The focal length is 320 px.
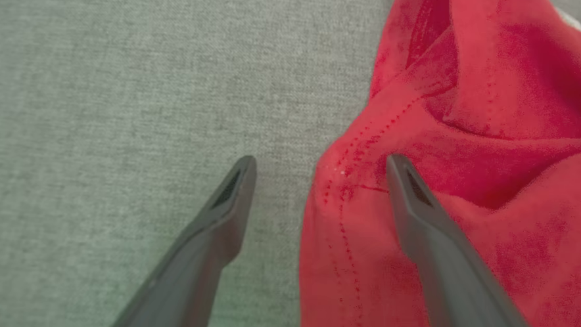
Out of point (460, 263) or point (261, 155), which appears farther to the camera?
point (261, 155)

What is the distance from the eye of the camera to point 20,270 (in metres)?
0.10

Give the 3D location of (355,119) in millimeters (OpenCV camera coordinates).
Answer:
(25, -17, 117)

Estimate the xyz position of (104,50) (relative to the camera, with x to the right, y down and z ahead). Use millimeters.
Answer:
(-68, -42, 121)

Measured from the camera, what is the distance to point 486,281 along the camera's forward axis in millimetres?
61

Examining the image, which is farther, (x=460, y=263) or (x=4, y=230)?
(x=4, y=230)

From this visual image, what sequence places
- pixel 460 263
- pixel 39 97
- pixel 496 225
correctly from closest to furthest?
pixel 460 263 → pixel 496 225 → pixel 39 97

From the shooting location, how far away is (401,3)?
0.13 metres

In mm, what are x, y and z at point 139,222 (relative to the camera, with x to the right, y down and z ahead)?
(-47, 18, 103)

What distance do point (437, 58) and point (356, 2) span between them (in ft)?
0.15

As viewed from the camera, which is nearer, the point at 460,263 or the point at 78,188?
the point at 460,263

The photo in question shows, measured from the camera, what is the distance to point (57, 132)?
0.362ft

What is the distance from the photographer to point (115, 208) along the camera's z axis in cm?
10.4

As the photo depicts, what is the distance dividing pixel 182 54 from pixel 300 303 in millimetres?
98

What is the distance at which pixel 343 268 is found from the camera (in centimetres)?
9.9

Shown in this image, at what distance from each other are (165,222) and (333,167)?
5.7cm

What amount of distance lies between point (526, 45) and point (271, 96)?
0.09 meters

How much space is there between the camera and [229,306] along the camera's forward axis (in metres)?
0.10

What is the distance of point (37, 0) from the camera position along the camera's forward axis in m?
0.13

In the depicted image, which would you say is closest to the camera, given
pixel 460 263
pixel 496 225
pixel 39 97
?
pixel 460 263

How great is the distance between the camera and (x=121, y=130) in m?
0.11

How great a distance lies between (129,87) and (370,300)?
10.8 cm

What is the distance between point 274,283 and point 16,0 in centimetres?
14.8
